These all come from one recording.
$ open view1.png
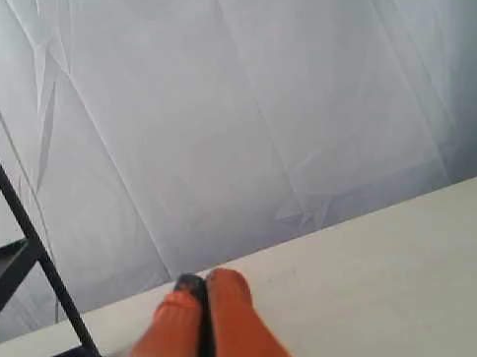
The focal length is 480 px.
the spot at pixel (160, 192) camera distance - 30.9 in
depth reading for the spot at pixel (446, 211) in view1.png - 24.3 in
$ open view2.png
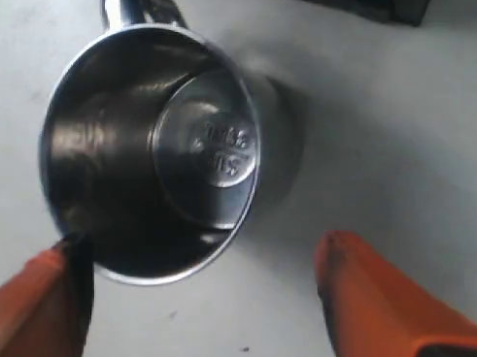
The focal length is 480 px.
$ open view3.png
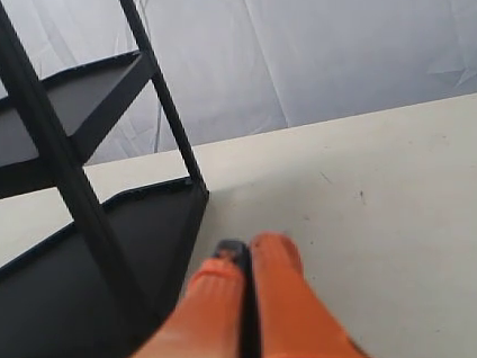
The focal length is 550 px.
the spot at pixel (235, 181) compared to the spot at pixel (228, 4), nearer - the spot at pixel (235, 181)
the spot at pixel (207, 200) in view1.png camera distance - 31.1 in
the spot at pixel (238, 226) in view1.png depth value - 31.5 in
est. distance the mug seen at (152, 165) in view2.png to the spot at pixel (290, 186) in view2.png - 2.5 in
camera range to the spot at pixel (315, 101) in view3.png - 30.5 in
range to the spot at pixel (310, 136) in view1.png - 30.1 in
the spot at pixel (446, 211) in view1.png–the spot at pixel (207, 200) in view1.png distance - 13.8 in
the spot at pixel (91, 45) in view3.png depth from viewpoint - 32.4 in
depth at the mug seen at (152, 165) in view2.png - 8.7 in
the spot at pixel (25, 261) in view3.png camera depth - 23.2 in
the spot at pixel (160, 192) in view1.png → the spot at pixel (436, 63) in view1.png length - 18.0 in
